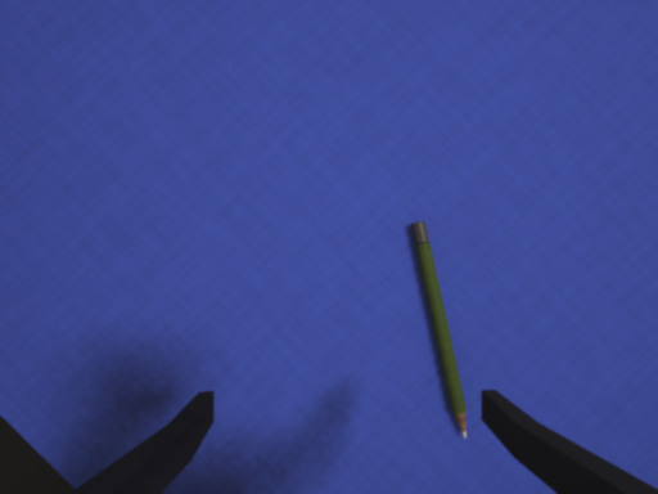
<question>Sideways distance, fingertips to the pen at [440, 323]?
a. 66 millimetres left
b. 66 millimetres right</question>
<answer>b. 66 millimetres right</answer>
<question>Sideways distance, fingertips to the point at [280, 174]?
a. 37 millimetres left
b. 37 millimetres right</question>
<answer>a. 37 millimetres left</answer>
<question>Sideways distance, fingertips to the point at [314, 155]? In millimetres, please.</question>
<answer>15 millimetres left</answer>
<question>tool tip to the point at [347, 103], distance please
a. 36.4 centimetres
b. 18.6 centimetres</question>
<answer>b. 18.6 centimetres</answer>
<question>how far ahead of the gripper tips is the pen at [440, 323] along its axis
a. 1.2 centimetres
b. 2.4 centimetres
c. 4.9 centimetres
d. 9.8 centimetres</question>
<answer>d. 9.8 centimetres</answer>
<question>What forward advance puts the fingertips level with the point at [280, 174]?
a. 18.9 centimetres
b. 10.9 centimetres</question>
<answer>b. 10.9 centimetres</answer>
